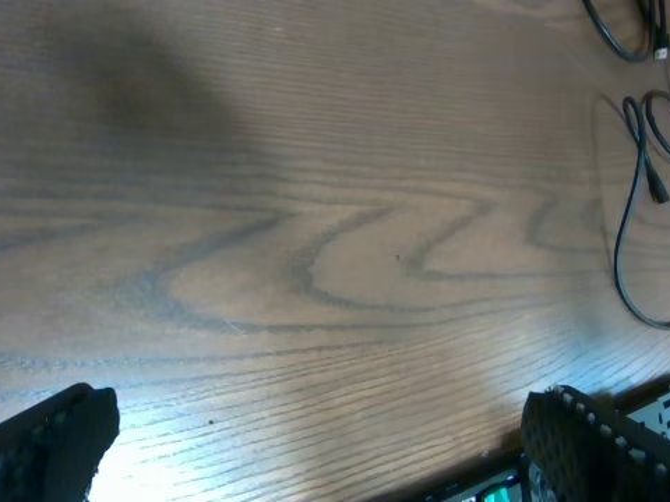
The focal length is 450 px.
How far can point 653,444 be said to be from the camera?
2.71 inches

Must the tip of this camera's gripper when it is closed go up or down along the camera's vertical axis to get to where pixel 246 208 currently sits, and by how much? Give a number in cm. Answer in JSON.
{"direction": "up", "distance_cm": 6.0}

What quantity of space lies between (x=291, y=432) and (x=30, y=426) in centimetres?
22.8

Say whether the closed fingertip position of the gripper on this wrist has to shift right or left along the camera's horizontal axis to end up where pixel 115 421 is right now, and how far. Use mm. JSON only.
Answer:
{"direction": "left", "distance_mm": 43}

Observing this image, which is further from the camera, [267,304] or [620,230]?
[620,230]

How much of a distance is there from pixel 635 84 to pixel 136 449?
62.6cm

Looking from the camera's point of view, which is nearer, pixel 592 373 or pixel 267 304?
pixel 267 304

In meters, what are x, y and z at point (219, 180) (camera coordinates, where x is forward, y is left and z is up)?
(0.276, 0.071, 0.043)

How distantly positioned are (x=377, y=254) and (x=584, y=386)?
0.259 meters

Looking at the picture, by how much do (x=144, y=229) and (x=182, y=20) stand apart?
0.434 feet

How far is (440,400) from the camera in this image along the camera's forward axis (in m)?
0.342

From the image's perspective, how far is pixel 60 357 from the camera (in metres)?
0.225

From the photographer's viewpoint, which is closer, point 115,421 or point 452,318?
point 115,421

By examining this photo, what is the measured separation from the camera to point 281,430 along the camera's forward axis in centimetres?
27.9

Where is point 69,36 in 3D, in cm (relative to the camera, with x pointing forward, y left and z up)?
(24.2, 14.5, 11.7)

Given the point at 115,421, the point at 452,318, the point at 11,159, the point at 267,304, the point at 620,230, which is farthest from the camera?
the point at 620,230

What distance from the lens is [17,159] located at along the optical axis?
0.224 m

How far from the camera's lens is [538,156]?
431 mm

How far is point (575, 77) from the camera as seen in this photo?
0.476 meters

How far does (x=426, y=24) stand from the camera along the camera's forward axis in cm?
37.7

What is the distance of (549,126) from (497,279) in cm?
17.2

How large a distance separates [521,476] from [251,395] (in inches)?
8.74

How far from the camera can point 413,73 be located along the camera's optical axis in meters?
0.364

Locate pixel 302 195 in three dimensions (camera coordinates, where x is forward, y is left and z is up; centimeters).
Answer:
(30.3, 2.2, 3.7)

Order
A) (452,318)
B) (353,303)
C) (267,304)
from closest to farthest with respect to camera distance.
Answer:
(267,304)
(353,303)
(452,318)

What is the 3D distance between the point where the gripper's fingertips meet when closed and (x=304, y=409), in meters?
0.204

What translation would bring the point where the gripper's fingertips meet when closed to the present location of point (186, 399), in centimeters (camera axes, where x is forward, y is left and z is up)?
(15.8, 8.1, -5.0)
